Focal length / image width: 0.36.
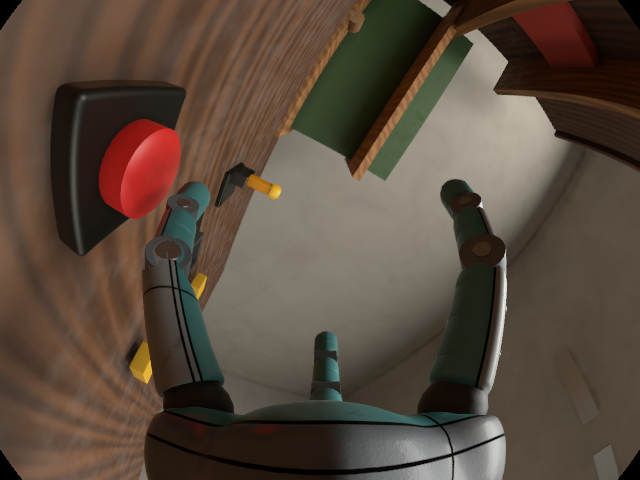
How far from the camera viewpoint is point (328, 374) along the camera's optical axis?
129 millimetres

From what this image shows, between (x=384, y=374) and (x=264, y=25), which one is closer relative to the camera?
(x=264, y=25)

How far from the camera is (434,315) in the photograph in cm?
229.3

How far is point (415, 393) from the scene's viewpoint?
2259 mm

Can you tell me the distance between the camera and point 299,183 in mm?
1577

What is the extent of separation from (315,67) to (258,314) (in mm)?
2256

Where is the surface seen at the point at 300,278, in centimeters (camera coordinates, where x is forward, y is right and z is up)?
(201.8, -17.3, -34.1)

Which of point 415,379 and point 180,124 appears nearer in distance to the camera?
point 180,124

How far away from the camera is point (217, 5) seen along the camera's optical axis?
95mm

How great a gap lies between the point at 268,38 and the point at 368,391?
3943 millimetres

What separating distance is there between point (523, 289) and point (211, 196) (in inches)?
103.59

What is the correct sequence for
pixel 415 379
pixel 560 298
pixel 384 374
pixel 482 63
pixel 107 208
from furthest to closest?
1. pixel 384 374
2. pixel 415 379
3. pixel 560 298
4. pixel 482 63
5. pixel 107 208

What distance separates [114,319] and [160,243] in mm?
215

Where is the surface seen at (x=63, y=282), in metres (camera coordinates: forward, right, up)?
(0.083, -0.172, -0.029)

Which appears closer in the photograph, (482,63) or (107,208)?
(107,208)

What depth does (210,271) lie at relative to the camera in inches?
30.07

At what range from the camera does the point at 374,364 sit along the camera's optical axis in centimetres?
283.2

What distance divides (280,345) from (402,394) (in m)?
1.745

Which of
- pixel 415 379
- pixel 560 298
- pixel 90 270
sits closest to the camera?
pixel 90 270

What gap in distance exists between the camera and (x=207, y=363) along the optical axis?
0.048 metres

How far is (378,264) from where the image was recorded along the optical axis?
1925 mm

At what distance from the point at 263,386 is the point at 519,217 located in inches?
166.73

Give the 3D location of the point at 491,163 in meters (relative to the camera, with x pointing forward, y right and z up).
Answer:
(1.414, 1.369, 0.611)
